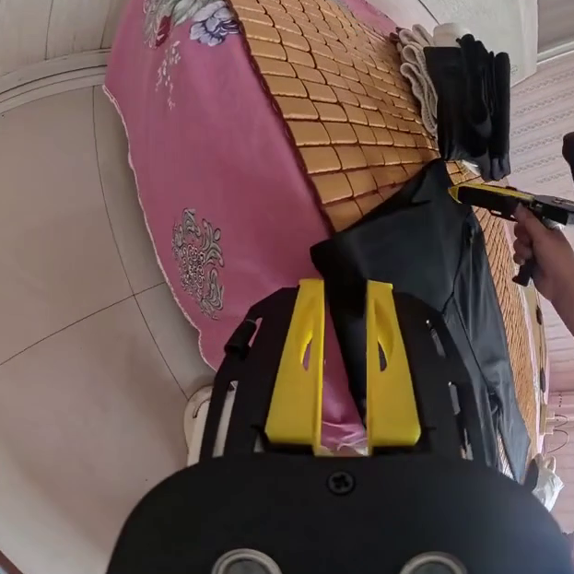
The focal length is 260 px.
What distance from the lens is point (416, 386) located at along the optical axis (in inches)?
2.66

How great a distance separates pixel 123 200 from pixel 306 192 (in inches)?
24.14

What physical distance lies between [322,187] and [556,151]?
216.2 cm

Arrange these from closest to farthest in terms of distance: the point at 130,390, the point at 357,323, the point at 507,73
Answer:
the point at 357,323 → the point at 507,73 → the point at 130,390

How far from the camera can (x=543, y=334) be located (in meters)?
1.291

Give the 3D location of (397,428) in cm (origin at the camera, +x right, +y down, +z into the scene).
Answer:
(2.7, 3.8, 5.9)

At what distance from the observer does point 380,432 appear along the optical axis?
59 millimetres

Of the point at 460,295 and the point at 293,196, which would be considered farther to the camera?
the point at 460,295

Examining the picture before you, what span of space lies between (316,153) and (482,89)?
345 millimetres

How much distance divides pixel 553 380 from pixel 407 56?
2.908 meters

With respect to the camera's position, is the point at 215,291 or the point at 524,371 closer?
the point at 215,291

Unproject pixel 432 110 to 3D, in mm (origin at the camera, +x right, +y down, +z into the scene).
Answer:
(243, -323, 350)

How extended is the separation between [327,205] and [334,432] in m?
0.197

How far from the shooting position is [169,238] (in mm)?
345

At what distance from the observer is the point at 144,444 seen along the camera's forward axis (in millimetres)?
514

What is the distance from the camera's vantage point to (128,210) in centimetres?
59.7

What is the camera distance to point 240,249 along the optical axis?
0.693 feet

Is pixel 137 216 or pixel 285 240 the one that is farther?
pixel 137 216

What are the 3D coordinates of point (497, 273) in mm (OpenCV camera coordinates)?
(514, -32, 498)

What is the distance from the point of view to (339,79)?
0.234 meters

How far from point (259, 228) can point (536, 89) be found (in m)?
2.270

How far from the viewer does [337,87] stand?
0.230m

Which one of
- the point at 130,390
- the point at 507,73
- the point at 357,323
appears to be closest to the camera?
the point at 357,323
